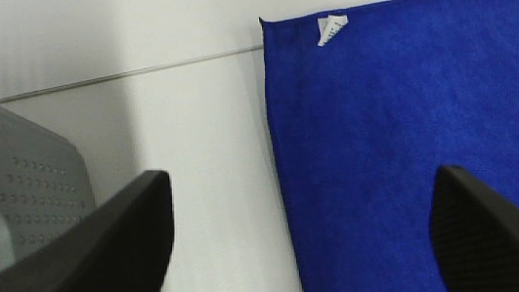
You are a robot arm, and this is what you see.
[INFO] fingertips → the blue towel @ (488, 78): 322 millimetres
